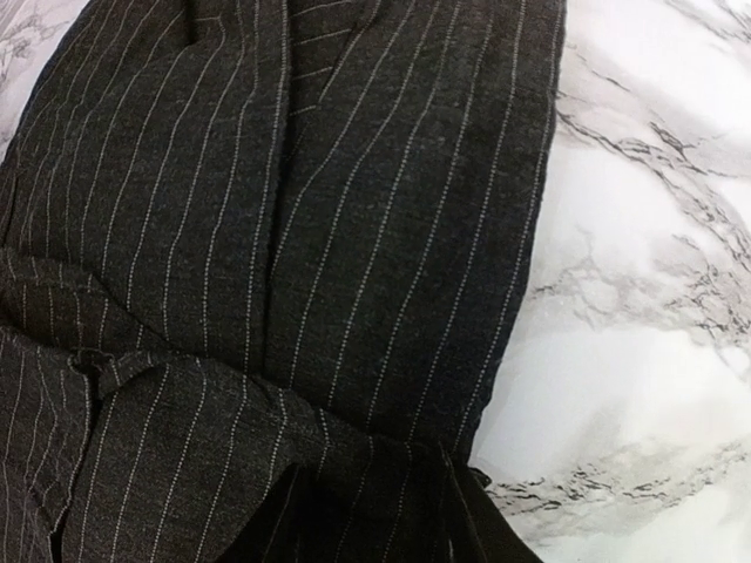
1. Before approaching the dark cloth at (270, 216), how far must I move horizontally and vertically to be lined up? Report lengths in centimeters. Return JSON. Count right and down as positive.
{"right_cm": -2.6, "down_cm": -5.7}
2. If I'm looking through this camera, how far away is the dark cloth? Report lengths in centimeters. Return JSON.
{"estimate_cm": 10.4}
